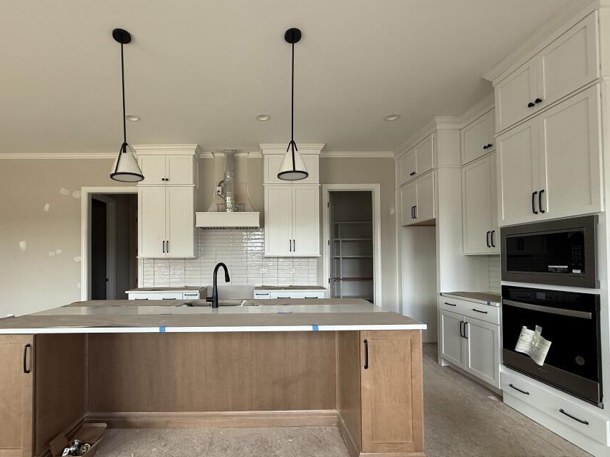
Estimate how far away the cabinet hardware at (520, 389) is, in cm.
248.7
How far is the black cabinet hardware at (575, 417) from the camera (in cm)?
204.5
